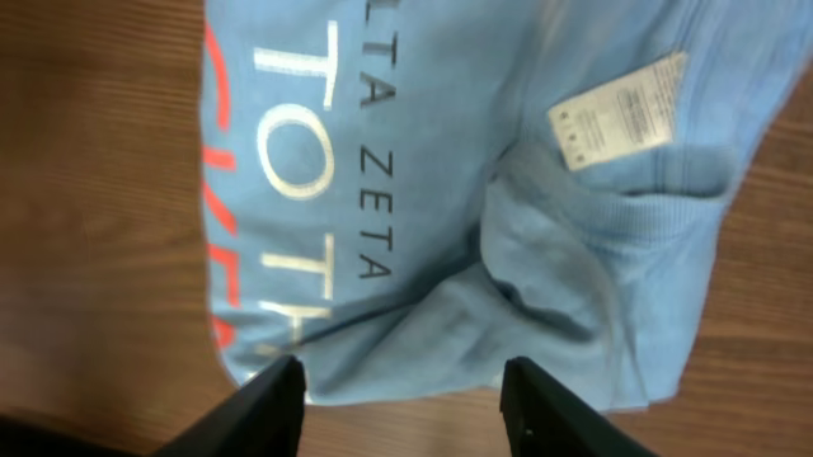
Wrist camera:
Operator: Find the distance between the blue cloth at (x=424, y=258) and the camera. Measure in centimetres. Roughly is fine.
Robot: 18
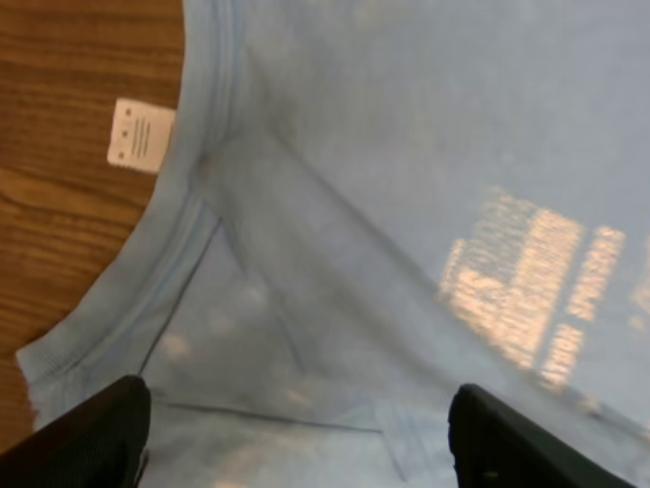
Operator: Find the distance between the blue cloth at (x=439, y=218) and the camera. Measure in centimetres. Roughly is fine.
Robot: 19
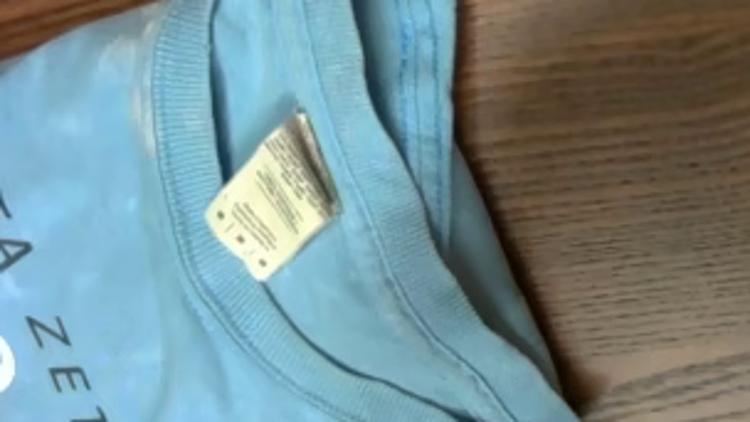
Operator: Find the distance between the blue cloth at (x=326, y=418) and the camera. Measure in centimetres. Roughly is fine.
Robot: 24
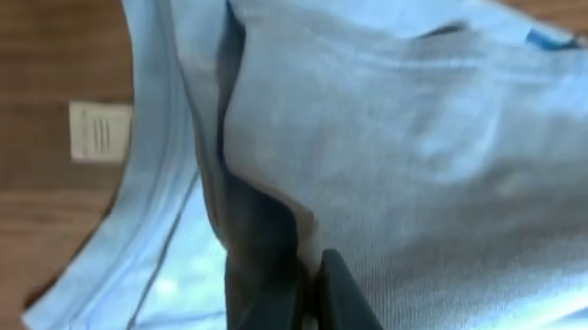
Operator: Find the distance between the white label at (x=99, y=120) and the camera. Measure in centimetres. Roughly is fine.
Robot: 17
